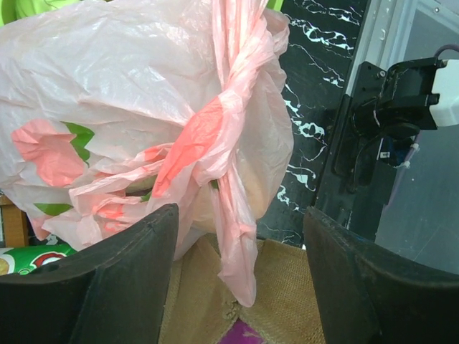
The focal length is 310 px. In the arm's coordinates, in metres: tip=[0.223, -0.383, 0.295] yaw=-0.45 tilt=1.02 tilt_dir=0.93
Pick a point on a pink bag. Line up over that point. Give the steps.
Pink bag: at (115, 99)
Going straight down, the gripper lands at: (238, 211)
Offset right in the image ≈ -0.061 m
Offset up in the image ≈ 0.059 m
Image right, in the arm's axes = (cos(yaw), sin(yaw)) = (cos(-0.45), sin(-0.45)) = (0.900, -0.435)
Image up, in the arm's axes = (-sin(yaw), cos(yaw)) = (0.435, 0.900)
Move = offset right * image right + offset up * image up = -0.061 * (0.900, -0.435) + 0.059 * (0.435, 0.900) = (-0.029, 0.080) m
Target = tip + move = (0.223, -0.383) + (-0.029, 0.080) = (0.194, -0.303) m
Length of the move = sqrt((-0.029)^2 + 0.080^2) = 0.085 m
Lined up already (within 0.02 m)? 0.085 >= 0.02, so no
